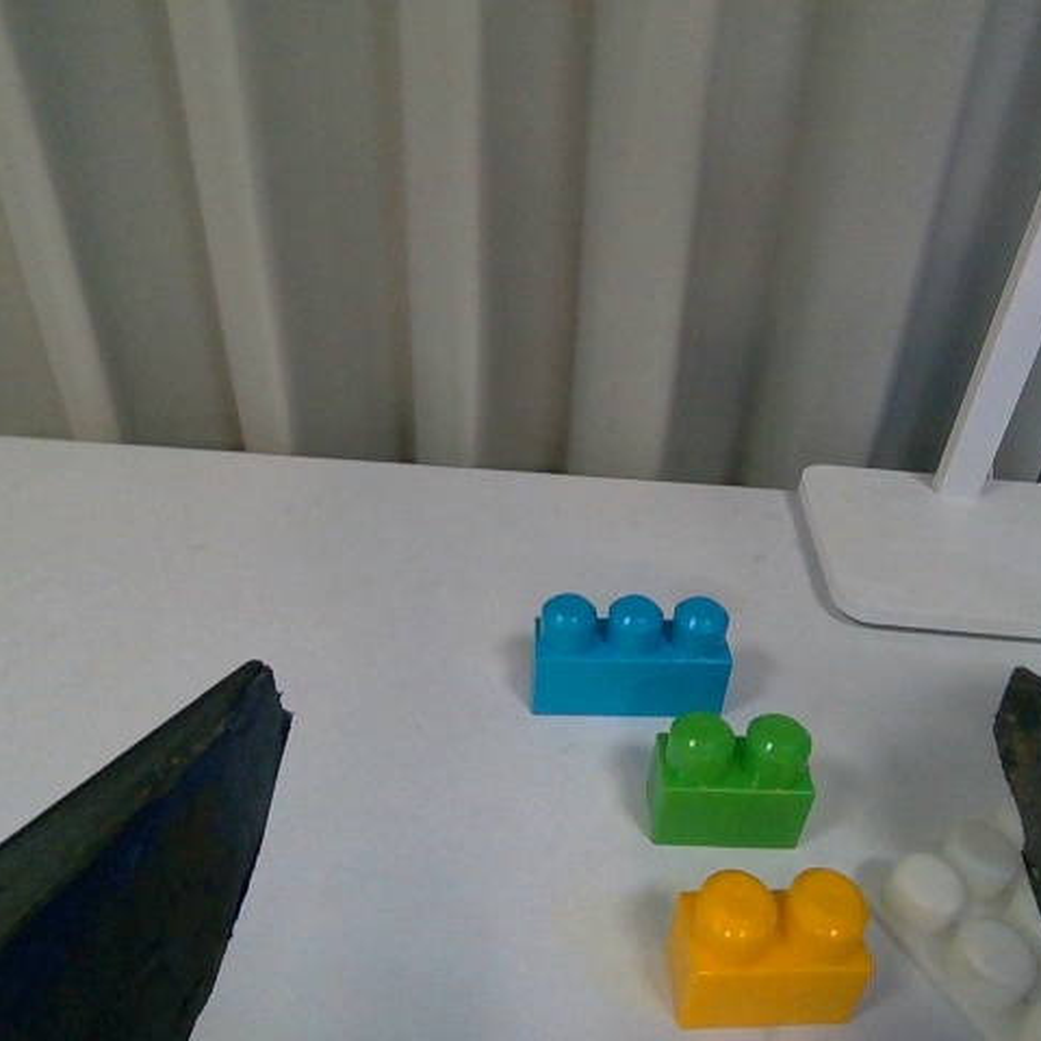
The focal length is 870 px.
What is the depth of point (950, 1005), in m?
0.32
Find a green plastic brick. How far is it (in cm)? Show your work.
Location: (721, 790)
Edges: (649, 777), (811, 782)
Span in the image = √((811 − 649)² + (782 − 777)²) = 162 px
Physical span ≈ 6.8 cm
Depth = focal length × physical span ÷ span in the image = 870 × 6.8 ÷ 162 = 36.5 cm
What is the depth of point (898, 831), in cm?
39.1
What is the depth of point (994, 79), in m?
0.55
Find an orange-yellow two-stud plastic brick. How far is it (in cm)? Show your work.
Location: (760, 955)
Edges: (668, 950), (863, 944)
Span in the image = √((863 − 668)² + (950 − 944)²) = 195 px
Physical span ≈ 6.8 cm
Depth = focal length × physical span ÷ span in the image = 870 × 6.8 ÷ 195 = 30.3 cm
